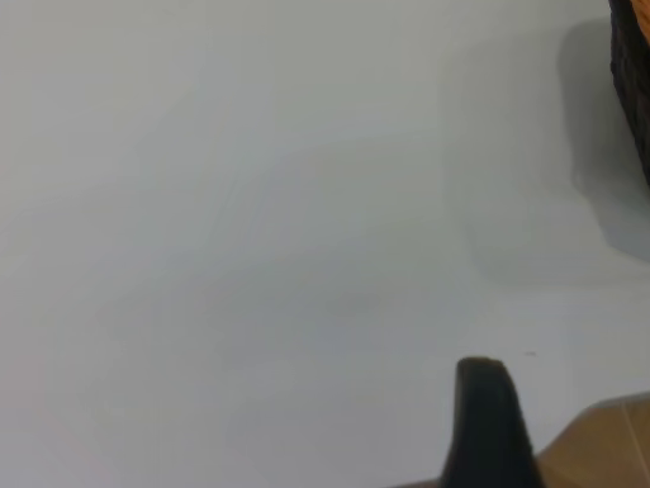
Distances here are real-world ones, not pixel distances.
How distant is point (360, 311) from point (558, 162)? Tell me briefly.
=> ~176 mm
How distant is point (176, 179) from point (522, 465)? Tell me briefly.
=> ~488 mm
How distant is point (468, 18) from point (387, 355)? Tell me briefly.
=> ~279 mm
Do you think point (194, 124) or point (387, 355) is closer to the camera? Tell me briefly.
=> point (387, 355)
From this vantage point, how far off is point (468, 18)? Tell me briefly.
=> Close to 598 mm.
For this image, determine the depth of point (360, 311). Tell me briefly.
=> 503 mm from the camera.
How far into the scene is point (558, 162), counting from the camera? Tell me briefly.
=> It's about 536 mm away.
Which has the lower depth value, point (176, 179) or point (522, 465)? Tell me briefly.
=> Point (522, 465), by the look of it.
